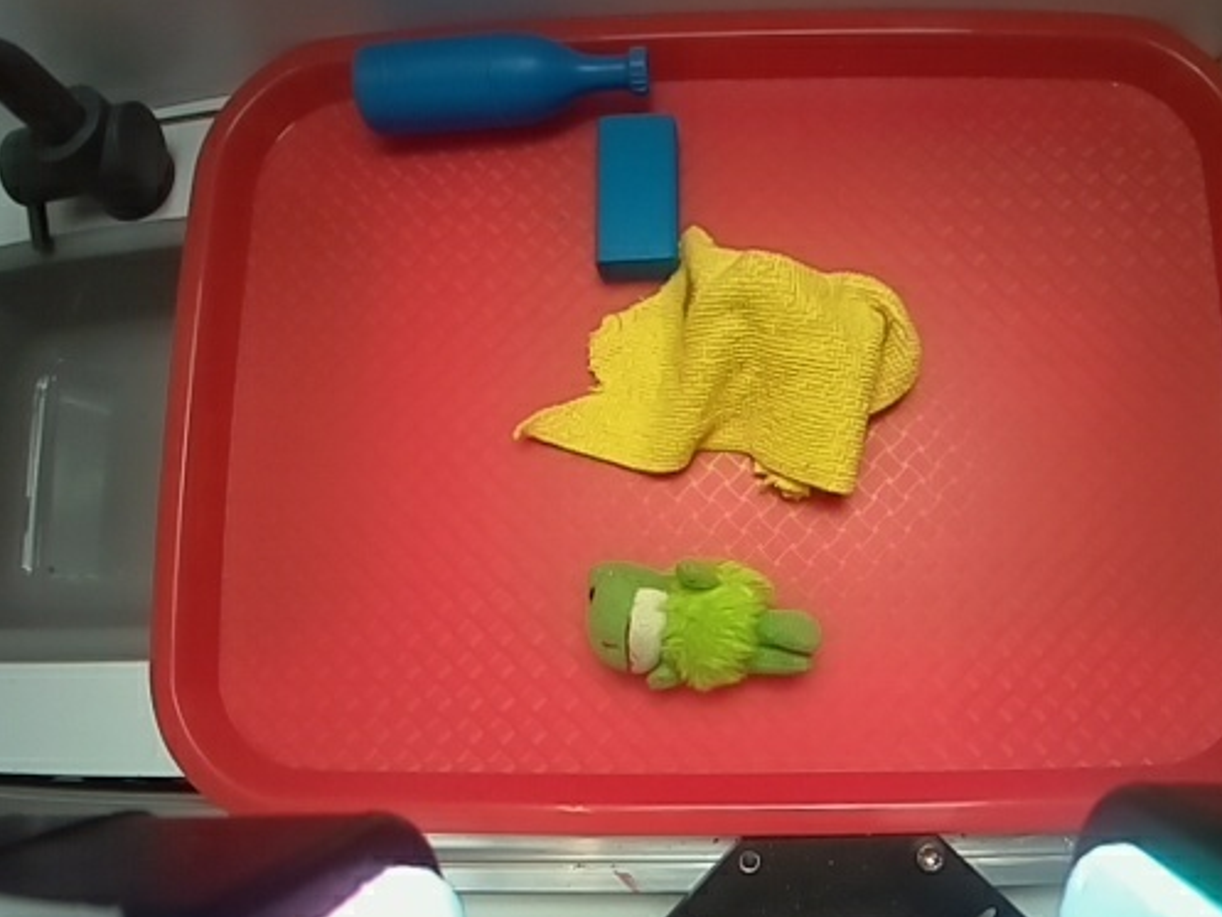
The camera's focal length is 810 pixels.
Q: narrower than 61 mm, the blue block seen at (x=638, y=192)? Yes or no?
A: Yes.
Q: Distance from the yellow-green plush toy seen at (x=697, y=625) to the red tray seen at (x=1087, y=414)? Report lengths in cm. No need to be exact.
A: 17 cm.
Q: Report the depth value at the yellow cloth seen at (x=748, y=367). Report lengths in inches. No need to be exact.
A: 11 in.
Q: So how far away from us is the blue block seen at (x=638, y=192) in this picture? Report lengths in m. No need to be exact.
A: 0.31 m.
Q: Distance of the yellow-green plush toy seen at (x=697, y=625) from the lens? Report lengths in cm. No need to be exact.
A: 28 cm.
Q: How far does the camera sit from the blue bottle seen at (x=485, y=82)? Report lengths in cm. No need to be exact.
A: 30 cm.
